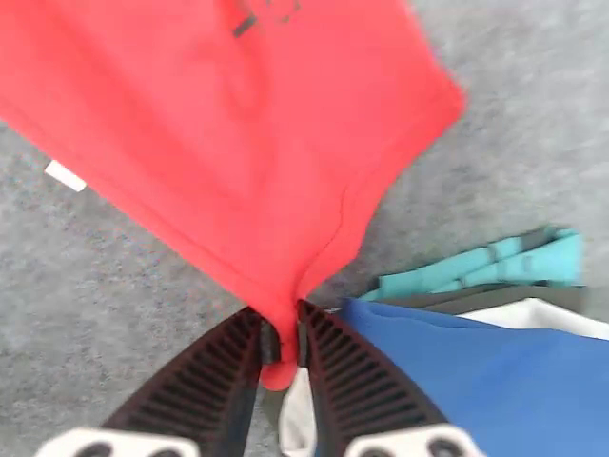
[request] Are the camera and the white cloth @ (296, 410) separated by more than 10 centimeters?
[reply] yes
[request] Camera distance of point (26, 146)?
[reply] about 16.3 centimeters
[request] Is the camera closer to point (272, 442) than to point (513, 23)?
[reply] no
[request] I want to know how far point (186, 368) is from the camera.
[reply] about 9.3 centimeters
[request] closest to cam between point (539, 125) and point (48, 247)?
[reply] point (48, 247)
